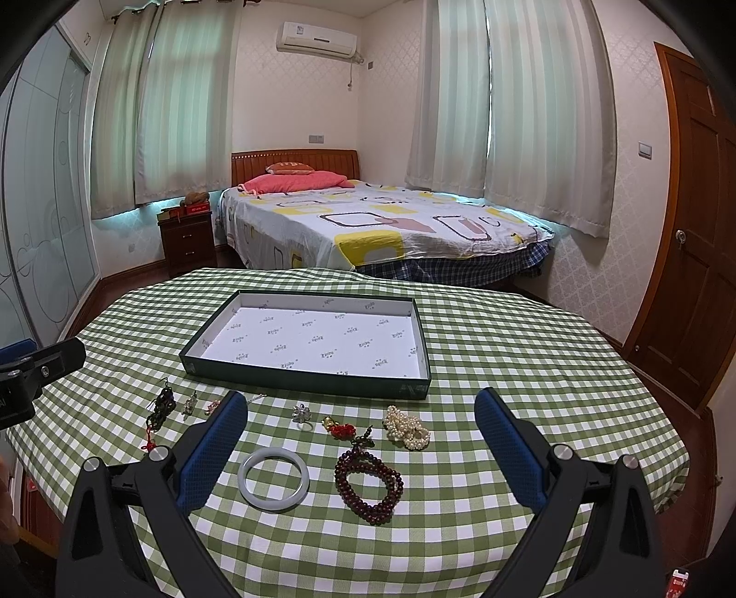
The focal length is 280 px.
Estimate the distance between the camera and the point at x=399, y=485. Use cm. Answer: 22.4 cm.
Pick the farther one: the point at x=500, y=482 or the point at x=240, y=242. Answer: The point at x=240, y=242.
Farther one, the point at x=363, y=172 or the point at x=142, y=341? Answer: The point at x=363, y=172.
